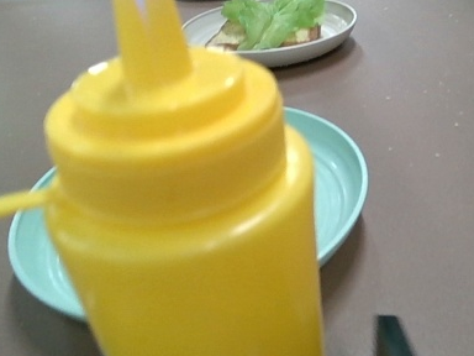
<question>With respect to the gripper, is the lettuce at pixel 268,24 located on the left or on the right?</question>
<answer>Left.</answer>
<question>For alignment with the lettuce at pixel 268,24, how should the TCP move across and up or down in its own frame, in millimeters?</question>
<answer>Left by 22 millimeters; up by 160 millimeters.</answer>
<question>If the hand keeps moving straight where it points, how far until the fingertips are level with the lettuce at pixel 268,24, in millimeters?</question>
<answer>356 millimeters.</answer>
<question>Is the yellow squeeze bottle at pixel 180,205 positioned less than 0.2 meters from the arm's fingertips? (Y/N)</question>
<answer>Y.</answer>
